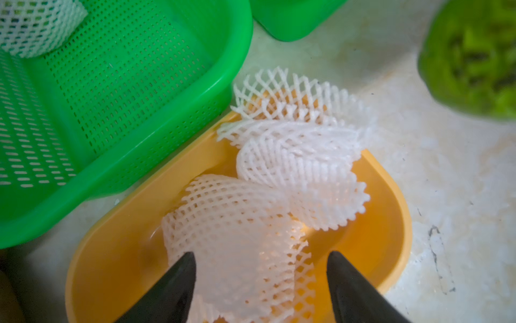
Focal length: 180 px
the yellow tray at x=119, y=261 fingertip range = 15.5 centimetres
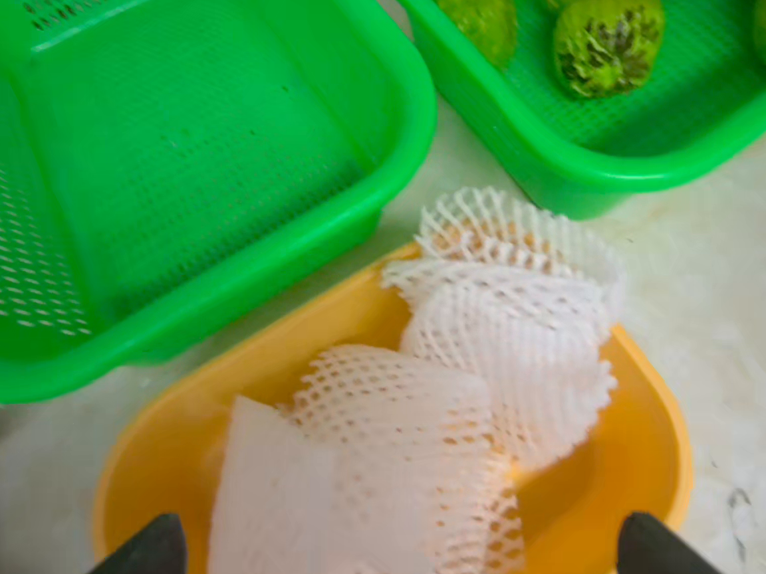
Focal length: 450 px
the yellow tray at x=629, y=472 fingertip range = 16.0 centimetres
